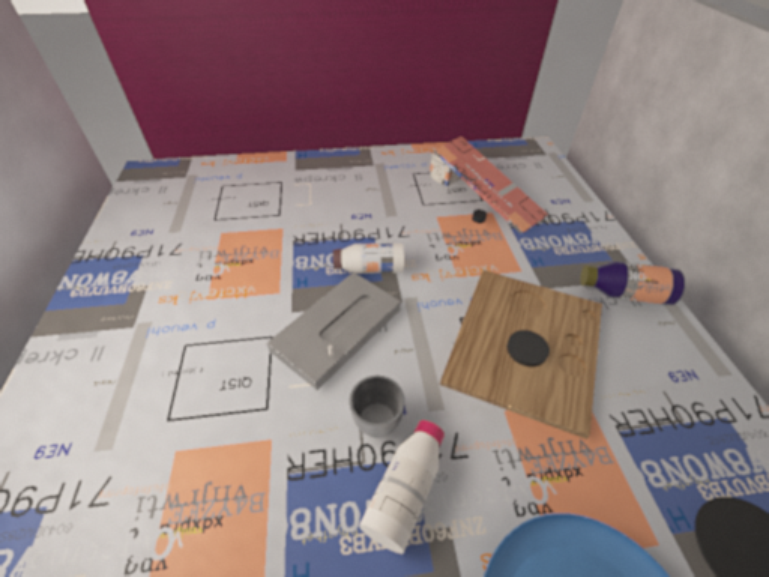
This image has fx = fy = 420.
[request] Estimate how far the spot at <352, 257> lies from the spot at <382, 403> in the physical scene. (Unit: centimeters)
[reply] 21.8
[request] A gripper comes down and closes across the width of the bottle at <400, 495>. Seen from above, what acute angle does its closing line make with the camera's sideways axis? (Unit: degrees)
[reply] 27
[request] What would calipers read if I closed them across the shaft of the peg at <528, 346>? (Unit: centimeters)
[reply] 5.1
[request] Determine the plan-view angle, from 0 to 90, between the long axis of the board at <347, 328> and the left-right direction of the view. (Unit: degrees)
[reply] 51
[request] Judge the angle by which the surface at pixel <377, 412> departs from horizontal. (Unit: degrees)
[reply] 2
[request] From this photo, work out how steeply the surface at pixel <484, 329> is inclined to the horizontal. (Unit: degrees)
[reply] 0
